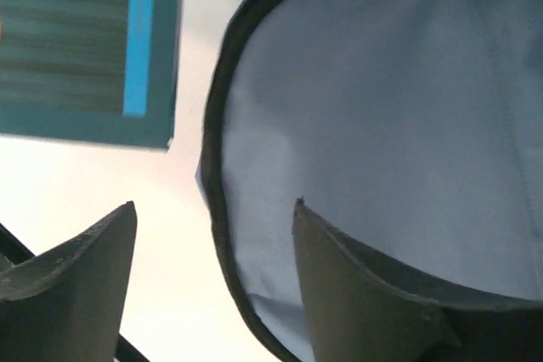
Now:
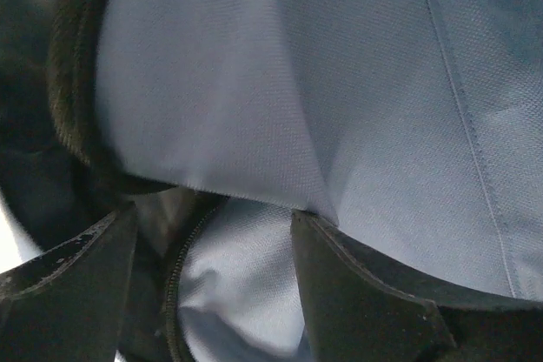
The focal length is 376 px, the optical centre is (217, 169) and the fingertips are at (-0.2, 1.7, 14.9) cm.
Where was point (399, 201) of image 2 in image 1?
[454, 201]
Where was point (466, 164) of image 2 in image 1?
[513, 184]
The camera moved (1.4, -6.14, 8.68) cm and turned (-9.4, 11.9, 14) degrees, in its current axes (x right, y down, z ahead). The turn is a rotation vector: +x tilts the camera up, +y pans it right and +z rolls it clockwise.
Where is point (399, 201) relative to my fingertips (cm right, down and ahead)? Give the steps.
Match in image 1: (454, 201)
Lens distortion: small
Without the rotation = (454, 201) rotated by (9.4, -11.9, -14) degrees = (352, 95)
Disparity in y = 95 - 201 = -106 px
Pixels from centre = 95 - 169 = -74 px
Depth = (focal length * move down - pixels from centre * move ahead) / disparity = (376 * (-6.14) - (-74) * 8.68) / (-106) = (-2308.64 - (-642.32)) / (-106) = -1666.32 / (-106) = 15.7 cm
Right of the camera = (x - centre x) * depth / focal length = (399 - 217) * 15.7 / 376 = 7.6 cm
Down from the camera = (y - centre y) * depth / focal length = (201 - 169) * 15.7 / 376 = 1.3 cm
Offset = (right, down, depth) - fingertips = (7.6, 1.3, 15.7) - (-0.2, 1.7, 14.9) = (7.8, -0.4, 0.8) cm
Is that point where the fingertips would close? no
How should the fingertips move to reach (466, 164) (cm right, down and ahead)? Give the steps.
Match in image 1: (513, 184)
Lens distortion: small
Without the rotation = (513, 184) rotated by (9.4, -11.9, -14) degrees = (396, 68)
Disparity in y = 68 - 164 = -96 px
Pixels from centre = 68 - 169 = -101 px
Depth = (focal length * move down - pixels from centre * move ahead) / disparity = (376 * (-6.14) - (-101) * 8.68) / (-96) = (-2308.64 - (-876.68)) / (-96) = -1431.96 / (-96) = 14.9 cm
Right of the camera = (x - centre x) * depth / focal length = (466 - 217) * 14.9 / 376 = 9.9 cm
Down from the camera = (y - centre y) * depth / focal length = (164 - 169) * 14.9 / 376 = -0.2 cm
Offset = (right, down, depth) - fingertips = (9.9, -0.2, 14.9) - (-0.2, 1.7, 14.9) = (10.1, -1.9, 0.0) cm
Is that point where the fingertips would close? no
